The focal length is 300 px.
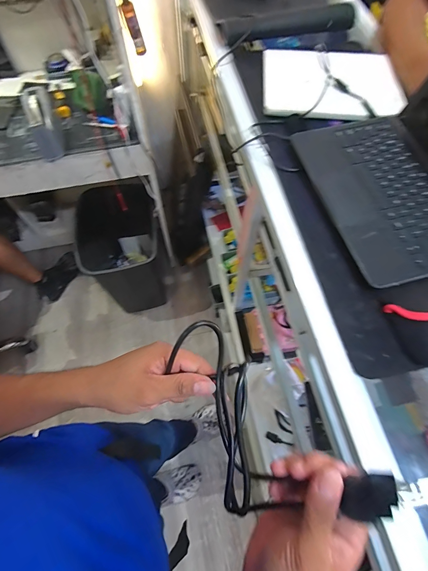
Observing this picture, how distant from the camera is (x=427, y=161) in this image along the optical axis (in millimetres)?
479

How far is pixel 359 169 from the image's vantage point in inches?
18.81

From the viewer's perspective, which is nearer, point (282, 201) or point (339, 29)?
point (282, 201)

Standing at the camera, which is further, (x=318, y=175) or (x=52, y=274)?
(x=52, y=274)

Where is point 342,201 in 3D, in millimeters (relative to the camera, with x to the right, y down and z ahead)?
(197, -128, 458)

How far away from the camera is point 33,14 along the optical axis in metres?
0.892

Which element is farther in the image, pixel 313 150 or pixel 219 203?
pixel 219 203

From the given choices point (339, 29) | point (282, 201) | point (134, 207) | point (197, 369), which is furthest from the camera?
point (134, 207)

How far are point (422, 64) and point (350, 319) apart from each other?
515mm

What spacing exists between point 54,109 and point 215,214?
0.716 m

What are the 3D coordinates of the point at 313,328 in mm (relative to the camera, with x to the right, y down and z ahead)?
(129, 56, 388)

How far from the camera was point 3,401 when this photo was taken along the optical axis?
12.04 inches

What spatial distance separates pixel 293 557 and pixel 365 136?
1.872 feet

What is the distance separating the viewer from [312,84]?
557 millimetres

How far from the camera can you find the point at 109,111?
3.115 ft

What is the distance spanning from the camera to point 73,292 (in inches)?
60.10

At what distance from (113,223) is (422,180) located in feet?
4.110

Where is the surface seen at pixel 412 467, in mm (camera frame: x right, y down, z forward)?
(482, 441, 727)

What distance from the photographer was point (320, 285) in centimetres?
41.5

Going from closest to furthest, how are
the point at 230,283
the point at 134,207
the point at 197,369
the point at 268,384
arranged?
the point at 197,369 → the point at 268,384 → the point at 230,283 → the point at 134,207

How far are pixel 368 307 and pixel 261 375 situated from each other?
74.5 centimetres

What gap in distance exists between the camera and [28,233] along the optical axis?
1.521m

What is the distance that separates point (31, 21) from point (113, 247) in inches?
34.62
